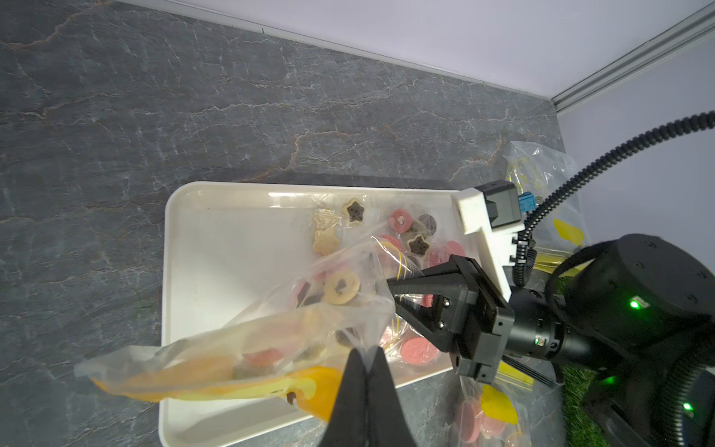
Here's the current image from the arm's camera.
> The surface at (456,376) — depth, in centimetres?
I'd say 35.1 cm.
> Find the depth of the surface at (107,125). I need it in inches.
Estimated at 9.6 in.
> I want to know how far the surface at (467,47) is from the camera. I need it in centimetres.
Around 42.8 cm.
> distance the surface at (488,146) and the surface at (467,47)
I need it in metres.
It comes to 0.161 m.
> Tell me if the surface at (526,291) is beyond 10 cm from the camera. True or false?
true
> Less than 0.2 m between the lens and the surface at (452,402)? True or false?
false
